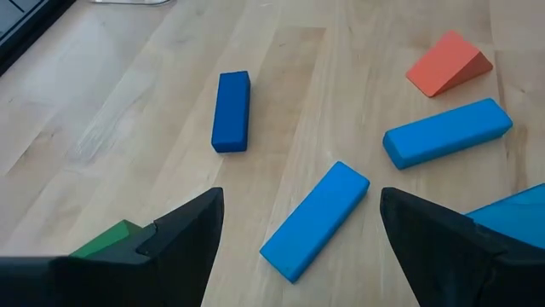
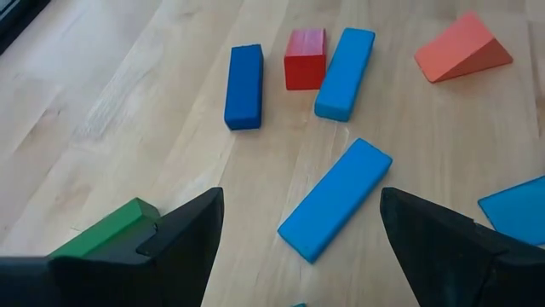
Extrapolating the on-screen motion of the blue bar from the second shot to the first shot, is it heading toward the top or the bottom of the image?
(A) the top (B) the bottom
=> B
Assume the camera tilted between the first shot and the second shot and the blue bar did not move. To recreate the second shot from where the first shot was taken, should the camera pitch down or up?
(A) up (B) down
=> B
